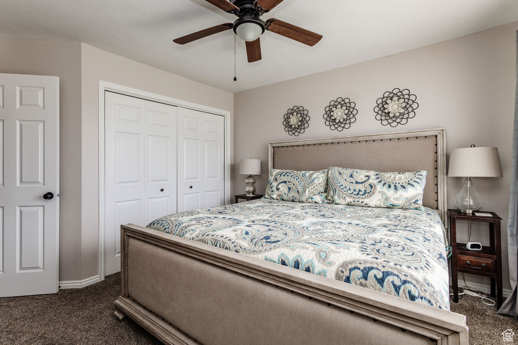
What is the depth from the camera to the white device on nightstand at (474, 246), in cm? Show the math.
Edges: (465, 245), (482, 245)
Actual span across the view ≈ 13.9 cm
Span in the image = 482 - 465 = 17 px
Focal length ≈ 250 px
Depth = focal length · actual span / span in the image = 250 · 13.9 / 17 = 204.4 cm
